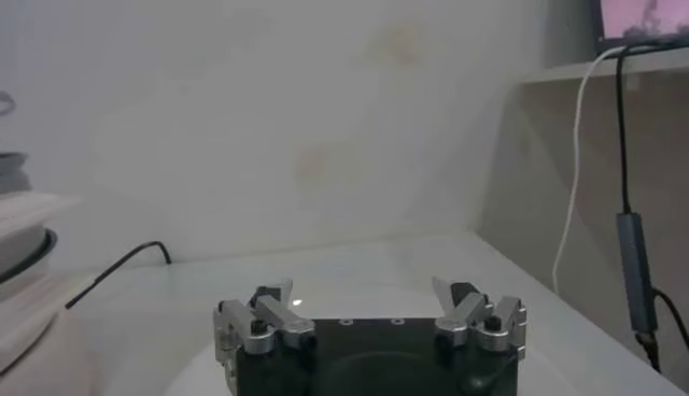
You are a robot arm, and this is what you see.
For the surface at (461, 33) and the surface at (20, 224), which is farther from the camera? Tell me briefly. The surface at (461, 33) is the farther one.
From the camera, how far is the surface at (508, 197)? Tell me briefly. Approximately 0.653 meters.
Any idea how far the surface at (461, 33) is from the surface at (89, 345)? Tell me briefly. ~0.668 meters
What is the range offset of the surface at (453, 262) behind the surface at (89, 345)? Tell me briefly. Roughly 0.131 meters.
